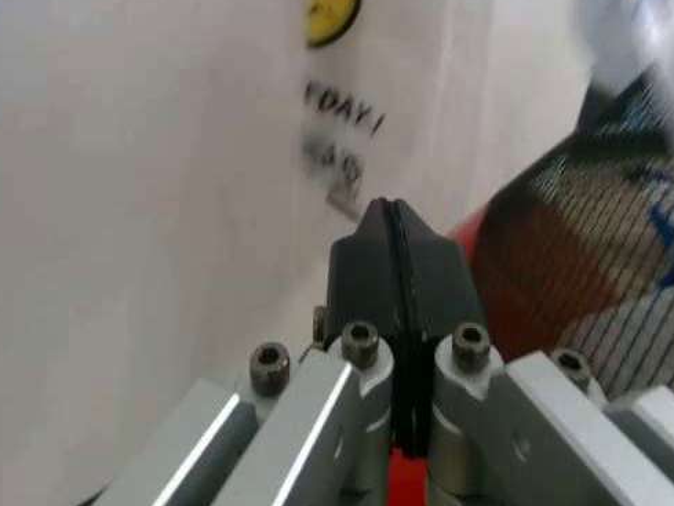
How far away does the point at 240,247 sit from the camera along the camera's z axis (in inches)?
16.85

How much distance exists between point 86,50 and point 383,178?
0.223m

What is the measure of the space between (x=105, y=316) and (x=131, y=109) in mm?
138

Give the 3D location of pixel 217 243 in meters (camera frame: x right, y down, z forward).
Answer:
(-0.109, -0.007, 0.410)

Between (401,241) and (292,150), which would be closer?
(401,241)

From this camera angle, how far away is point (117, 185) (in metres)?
0.337

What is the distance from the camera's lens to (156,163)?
34.6 centimetres

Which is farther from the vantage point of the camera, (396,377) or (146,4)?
(146,4)

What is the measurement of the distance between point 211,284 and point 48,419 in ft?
0.511

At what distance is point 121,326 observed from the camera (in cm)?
39.1

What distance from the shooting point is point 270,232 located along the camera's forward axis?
0.441 meters

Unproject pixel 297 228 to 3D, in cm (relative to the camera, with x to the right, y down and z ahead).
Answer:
(-4.0, -1.9, 45.6)

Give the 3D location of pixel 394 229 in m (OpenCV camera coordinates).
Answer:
(0.017, -0.005, 0.131)

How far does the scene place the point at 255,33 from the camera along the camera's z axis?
1.137ft

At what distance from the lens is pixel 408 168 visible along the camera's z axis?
0.355m

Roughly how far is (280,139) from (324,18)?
3.60 inches

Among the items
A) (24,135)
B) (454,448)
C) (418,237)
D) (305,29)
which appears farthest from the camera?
(305,29)

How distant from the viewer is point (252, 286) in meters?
0.458

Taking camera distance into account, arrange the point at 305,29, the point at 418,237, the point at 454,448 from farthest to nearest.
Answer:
the point at 305,29
the point at 418,237
the point at 454,448

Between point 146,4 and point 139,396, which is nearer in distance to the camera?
point 146,4

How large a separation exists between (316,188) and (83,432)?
26.8cm

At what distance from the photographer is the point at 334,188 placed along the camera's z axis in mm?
399

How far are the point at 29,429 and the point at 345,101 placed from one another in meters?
0.333
